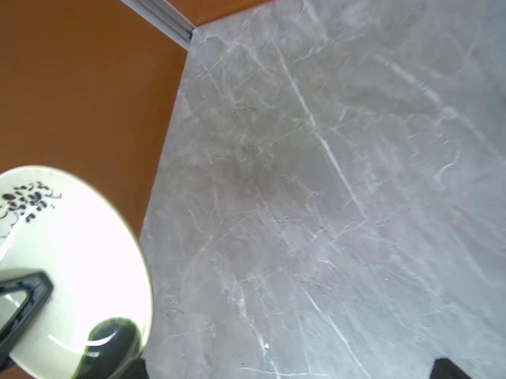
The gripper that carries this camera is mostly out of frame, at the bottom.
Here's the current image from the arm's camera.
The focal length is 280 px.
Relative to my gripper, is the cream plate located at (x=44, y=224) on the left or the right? left
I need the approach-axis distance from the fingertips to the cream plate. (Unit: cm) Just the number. 11.1
